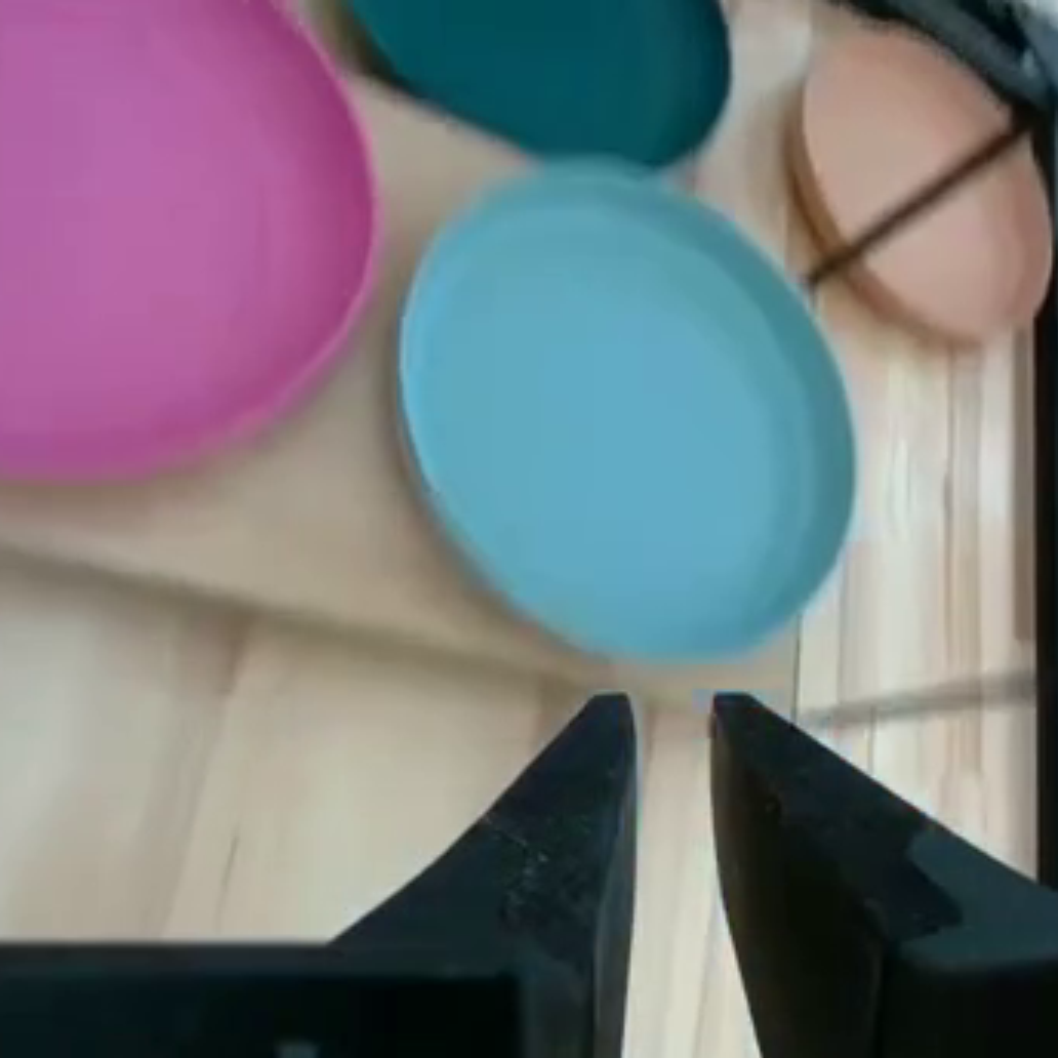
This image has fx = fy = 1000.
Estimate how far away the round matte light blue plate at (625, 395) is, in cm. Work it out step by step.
True span ≈ 18.1 cm
Edge pixels: (440, 232), (808, 600)
Apparent span = √((808 − 440)² + (600 − 232)²) = 520 px
Depth = focal length × true span ÷ apparent span = 1000 × 18.1 ÷ 520 = 34.8 cm
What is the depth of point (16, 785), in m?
0.293
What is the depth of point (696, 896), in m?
0.392
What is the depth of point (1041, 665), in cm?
52.2
